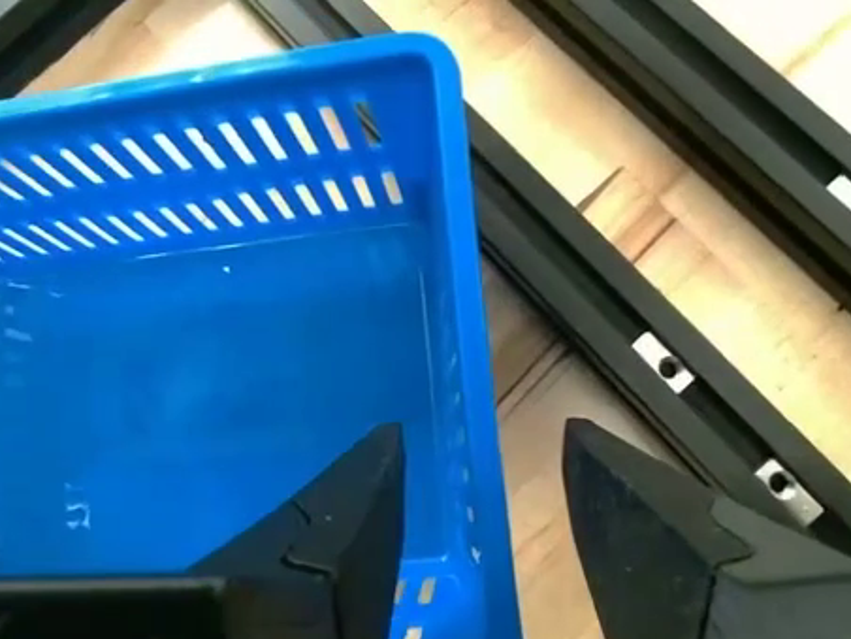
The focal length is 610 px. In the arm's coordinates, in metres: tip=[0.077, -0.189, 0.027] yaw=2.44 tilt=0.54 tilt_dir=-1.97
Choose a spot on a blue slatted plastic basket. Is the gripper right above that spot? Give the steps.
Blue slatted plastic basket: at (151, 266)
Going straight down, the gripper lands at: (495, 443)
Gap right in the picture: about -0.098 m
Gap up in the picture: about 0.047 m
Picture right, in the arm's axes = (cos(yaw), sin(yaw)) = (cos(2.44), sin(2.44)) = (-0.764, 0.645)
Picture up, in the arm's axes = (-sin(yaw), cos(yaw)) = (-0.645, -0.764)
Move = gap right * picture right + gap up * picture up = -0.098 * (-0.764, 0.645) + 0.047 * (-0.645, -0.764) = (0.045, -0.099) m
Goal = tip + move = (0.077, -0.189) + (0.045, -0.099) = (0.122, -0.288) m
Distance to move = sqrt(0.045^2 + (-0.099)^2) = 0.109 m
Lined up (within 0.02 m)? 0.109 >= 0.02, so no
